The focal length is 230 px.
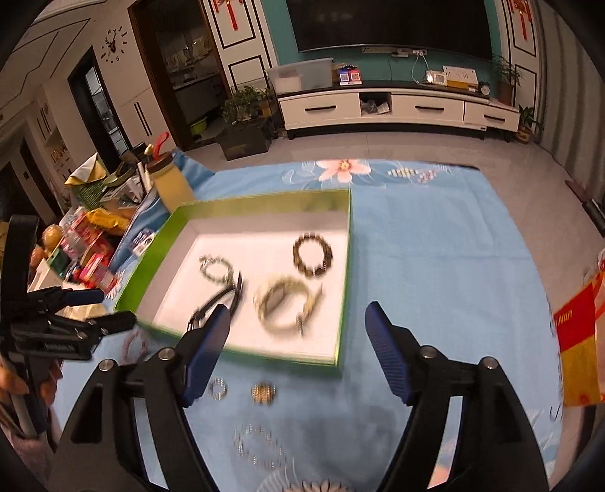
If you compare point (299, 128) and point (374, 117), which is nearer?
point (374, 117)

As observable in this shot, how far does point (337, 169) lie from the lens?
449 mm

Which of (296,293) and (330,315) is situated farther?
(296,293)

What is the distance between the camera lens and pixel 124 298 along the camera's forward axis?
0.773 feet

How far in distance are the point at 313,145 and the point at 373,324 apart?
1700 millimetres

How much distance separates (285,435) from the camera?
0.165m

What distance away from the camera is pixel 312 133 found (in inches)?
68.37

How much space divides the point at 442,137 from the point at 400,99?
0.458 m

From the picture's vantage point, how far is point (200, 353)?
0.243ft

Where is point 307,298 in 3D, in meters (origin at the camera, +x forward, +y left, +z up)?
(0.245, -0.009, -0.056)

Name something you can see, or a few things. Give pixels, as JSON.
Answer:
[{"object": "silver chain bracelet", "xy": [259, 441]}]

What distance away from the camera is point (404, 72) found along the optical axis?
136.3 cm

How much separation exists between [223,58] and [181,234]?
205.0 centimetres

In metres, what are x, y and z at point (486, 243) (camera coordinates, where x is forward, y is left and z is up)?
(0.256, -0.269, 0.003)

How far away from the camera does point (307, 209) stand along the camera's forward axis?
12.08 inches

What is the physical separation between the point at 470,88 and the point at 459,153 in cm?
69.1

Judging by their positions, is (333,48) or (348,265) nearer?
(348,265)

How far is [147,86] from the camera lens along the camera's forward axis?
5.552 feet
